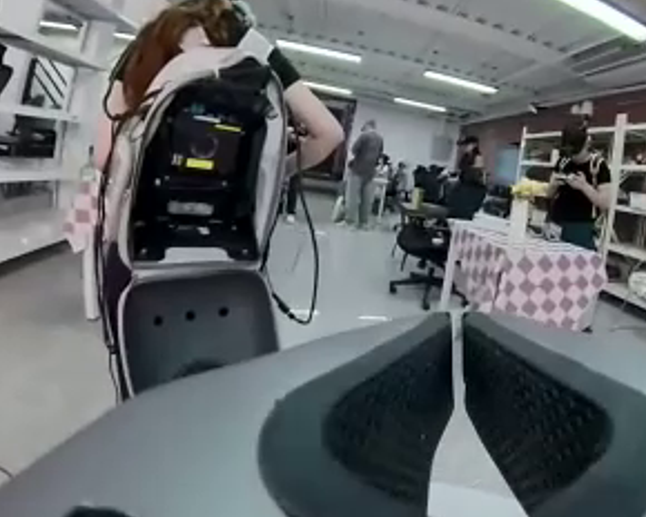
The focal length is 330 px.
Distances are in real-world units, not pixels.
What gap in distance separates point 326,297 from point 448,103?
3735mm

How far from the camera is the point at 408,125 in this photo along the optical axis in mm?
5275

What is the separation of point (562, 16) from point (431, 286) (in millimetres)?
3097

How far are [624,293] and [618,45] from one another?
2730 mm

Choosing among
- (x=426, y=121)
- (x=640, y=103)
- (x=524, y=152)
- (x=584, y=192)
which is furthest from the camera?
(x=426, y=121)

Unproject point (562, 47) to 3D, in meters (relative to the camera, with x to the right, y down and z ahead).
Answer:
(2.865, -2.546, 2.864)

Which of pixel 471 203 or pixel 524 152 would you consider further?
pixel 524 152

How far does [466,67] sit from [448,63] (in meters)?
0.289

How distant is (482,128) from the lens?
5215 millimetres

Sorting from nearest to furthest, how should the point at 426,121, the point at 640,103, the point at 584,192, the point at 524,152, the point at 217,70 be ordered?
the point at 217,70, the point at 584,192, the point at 640,103, the point at 524,152, the point at 426,121

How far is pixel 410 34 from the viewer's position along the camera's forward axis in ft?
12.266

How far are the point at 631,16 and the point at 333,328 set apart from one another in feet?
10.563

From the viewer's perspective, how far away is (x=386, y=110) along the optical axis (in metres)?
5.224

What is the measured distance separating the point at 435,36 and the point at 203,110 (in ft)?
13.897

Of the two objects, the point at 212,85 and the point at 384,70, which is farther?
the point at 384,70

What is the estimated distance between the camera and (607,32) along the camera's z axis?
82.59 inches

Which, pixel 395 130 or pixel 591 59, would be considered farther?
pixel 395 130

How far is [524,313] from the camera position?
146.6 cm

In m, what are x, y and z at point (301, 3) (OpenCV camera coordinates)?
(-0.490, -3.087, 3.566)

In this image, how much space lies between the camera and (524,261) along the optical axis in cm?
138.4

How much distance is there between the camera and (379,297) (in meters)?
2.876

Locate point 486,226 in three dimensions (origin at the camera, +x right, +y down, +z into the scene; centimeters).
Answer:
(94.8, -15.7, 184.1)

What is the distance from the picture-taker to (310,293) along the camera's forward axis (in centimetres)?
287.4
